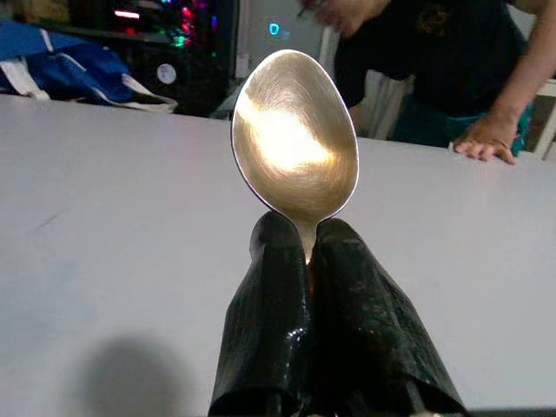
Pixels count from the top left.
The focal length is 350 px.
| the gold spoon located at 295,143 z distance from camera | 123 mm |
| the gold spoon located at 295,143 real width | 52 mm |
